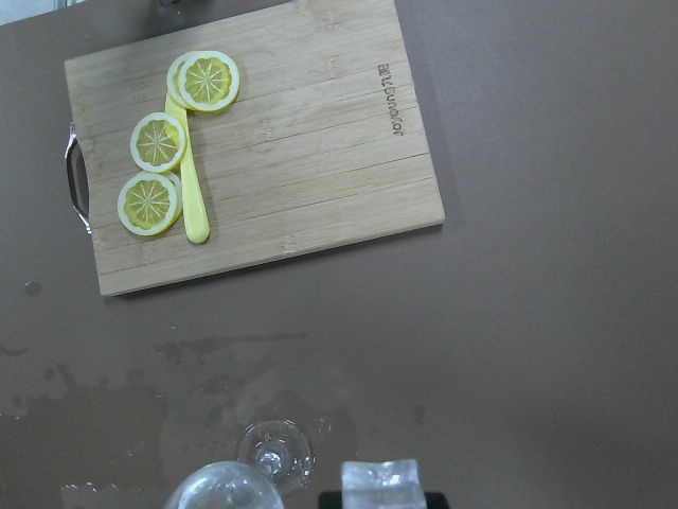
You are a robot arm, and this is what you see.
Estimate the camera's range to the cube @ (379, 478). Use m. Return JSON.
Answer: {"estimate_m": 0.138}
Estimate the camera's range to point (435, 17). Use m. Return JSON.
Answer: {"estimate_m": 0.472}
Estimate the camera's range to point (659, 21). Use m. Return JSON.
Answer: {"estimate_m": 0.450}
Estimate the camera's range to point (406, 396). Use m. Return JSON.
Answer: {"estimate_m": 0.443}
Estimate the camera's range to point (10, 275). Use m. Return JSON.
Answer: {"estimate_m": 0.490}
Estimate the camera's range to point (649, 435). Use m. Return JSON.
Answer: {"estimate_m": 0.419}
